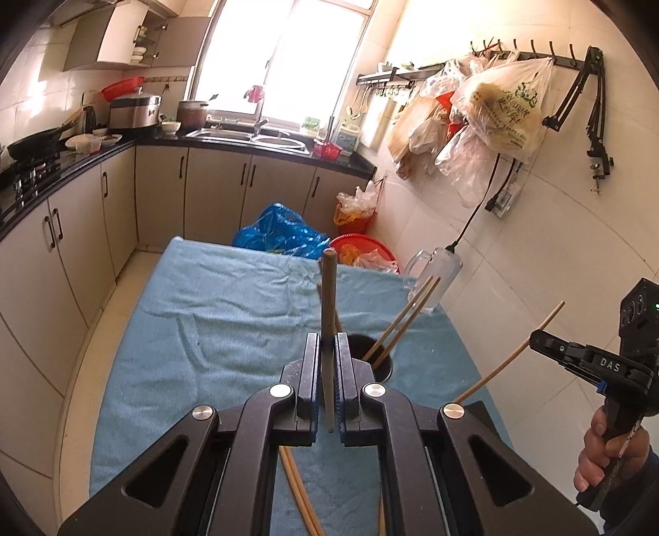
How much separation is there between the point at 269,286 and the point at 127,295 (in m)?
1.20

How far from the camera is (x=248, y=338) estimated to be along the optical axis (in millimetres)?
390

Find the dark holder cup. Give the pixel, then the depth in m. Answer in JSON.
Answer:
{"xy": [382, 365], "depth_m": 0.324}

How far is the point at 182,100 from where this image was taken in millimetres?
1267

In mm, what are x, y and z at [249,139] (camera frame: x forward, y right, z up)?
(1366, -486, 840)

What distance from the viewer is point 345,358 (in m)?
0.10

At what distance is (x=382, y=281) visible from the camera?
0.66 m

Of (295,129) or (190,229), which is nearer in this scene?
(190,229)

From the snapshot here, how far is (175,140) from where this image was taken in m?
1.06

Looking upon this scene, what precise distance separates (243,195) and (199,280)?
3.422 feet

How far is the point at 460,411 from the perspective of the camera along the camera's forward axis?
64 millimetres

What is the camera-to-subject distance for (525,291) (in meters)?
0.51

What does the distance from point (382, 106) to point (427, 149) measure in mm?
684

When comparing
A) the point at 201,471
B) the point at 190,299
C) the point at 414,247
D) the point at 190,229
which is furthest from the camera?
the point at 190,229

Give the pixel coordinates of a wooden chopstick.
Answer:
[328, 289]

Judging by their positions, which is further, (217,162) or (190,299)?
(217,162)

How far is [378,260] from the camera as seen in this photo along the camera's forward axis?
103.5 centimetres

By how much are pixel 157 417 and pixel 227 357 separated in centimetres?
14.6

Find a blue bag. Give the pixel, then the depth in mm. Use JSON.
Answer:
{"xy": [280, 235], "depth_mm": 919}

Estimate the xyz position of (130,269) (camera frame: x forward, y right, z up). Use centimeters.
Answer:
(125.2, -125.5, 3.3)
